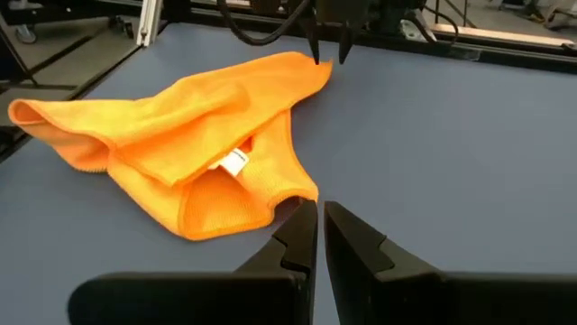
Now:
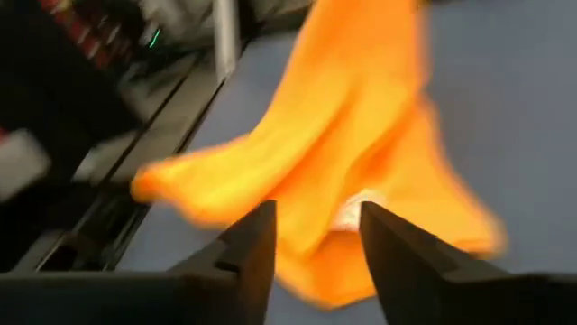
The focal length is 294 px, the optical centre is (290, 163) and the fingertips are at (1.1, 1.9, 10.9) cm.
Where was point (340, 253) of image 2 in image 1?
[207, 196]
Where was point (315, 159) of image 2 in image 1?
[199, 125]
